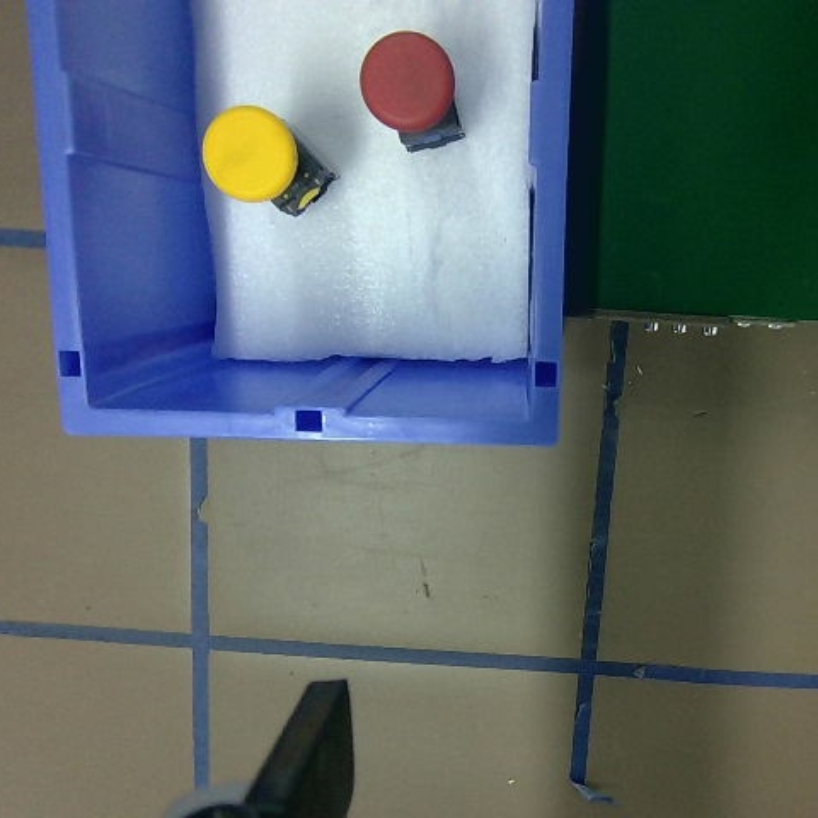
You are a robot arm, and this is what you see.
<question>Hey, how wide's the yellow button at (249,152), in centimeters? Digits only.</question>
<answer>3.8</answer>
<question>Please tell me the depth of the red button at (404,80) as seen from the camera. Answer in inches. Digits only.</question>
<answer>12.6</answer>
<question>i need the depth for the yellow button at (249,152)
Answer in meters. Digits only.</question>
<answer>0.325</answer>
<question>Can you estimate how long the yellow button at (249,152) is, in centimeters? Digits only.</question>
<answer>5.9</answer>
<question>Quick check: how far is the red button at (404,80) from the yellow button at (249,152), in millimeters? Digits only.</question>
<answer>70</answer>
